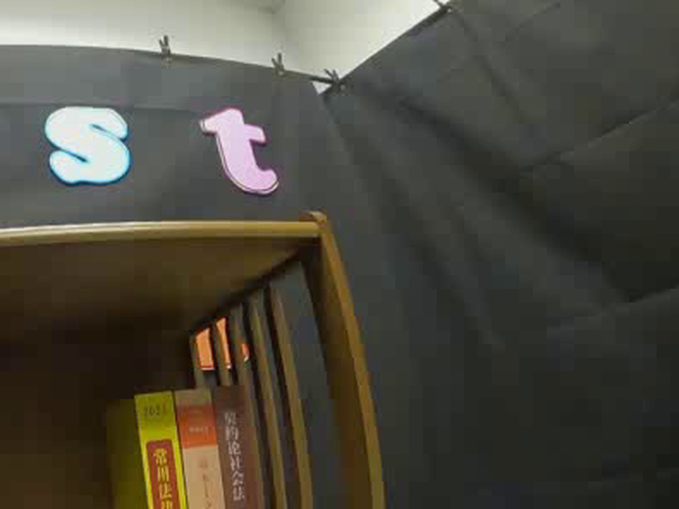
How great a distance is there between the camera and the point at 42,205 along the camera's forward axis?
1203mm

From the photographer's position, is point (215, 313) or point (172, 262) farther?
point (215, 313)

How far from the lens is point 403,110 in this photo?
2056 millimetres

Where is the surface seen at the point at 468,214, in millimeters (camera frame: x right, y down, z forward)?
(414, -156, 1736)

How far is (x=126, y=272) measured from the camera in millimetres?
501

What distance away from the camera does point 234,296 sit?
67.2 centimetres

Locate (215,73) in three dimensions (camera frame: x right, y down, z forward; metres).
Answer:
(-0.387, -0.791, 2.025)

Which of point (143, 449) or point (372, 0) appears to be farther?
point (372, 0)

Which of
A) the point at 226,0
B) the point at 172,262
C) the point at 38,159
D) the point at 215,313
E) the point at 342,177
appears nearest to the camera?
the point at 172,262

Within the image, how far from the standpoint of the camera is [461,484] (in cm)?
147.3

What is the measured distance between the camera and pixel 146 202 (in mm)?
1416

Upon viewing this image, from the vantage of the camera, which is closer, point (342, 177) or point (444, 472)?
point (444, 472)

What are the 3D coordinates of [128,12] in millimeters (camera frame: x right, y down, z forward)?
(-786, -1311, 2272)

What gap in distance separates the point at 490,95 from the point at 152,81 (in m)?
1.110

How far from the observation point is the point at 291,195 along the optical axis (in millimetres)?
1814

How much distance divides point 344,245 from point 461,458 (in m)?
0.808

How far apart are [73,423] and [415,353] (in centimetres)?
125.2

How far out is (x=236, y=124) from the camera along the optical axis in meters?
1.871

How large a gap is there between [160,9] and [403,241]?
171.3 cm

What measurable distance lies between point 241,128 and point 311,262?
4.733 ft

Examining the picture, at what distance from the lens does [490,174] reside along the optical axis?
1695 mm

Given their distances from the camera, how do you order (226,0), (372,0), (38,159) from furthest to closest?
(226,0), (372,0), (38,159)

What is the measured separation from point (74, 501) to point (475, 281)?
4.334ft
